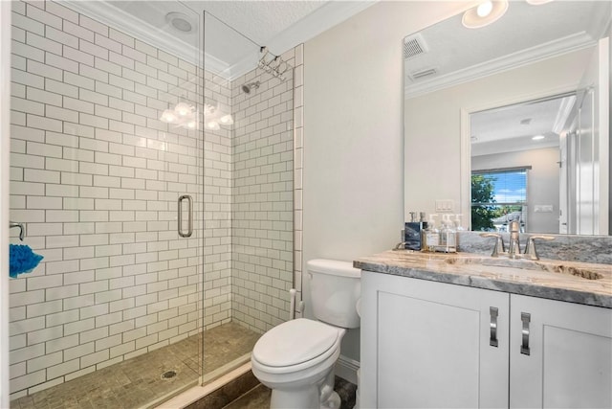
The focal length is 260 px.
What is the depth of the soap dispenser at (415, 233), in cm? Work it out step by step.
Edge pixels: (421, 212), (417, 250)
Actual size ≈ 21.1 cm
Size in the image = √((421 - 417)² + (250 - 212)²) = 38 px
Depth = focal length × actual size / size in the image = 260 × 21.1 / 38 = 144.4 cm
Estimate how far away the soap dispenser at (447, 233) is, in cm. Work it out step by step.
Edge pixels: (447, 214), (448, 252)
Actual size ≈ 19.7 cm
Size in the image = √((448 - 447)² + (252 - 214)²) = 38 px
Depth = focal length × actual size / size in the image = 260 × 19.7 / 38 = 134.8 cm
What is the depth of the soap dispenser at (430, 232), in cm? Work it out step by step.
Edge pixels: (431, 214), (431, 251)
Actual size ≈ 19.6 cm
Size in the image = 251 - 214 = 37 px
Depth = focal length × actual size / size in the image = 260 × 19.6 / 37 = 137.7 cm
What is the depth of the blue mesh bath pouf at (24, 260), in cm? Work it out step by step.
Edge pixels: (8, 258), (43, 258)
Actual size ≈ 12.7 cm
Size in the image = 43 - 8 = 35 px
Depth = focal length × actual size / size in the image = 260 × 12.7 / 35 = 94.3 cm
